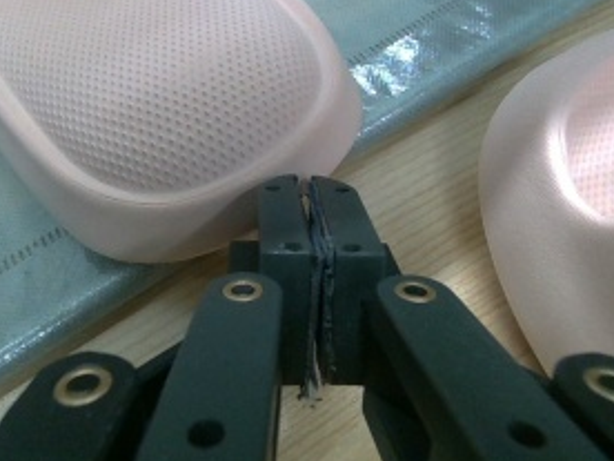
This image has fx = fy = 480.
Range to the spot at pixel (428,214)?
~0.138 meters
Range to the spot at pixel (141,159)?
~0.103 meters
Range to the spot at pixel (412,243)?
~0.135 meters
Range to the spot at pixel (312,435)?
~0.115 meters
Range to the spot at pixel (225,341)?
~0.064 meters
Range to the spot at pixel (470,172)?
~0.144 meters
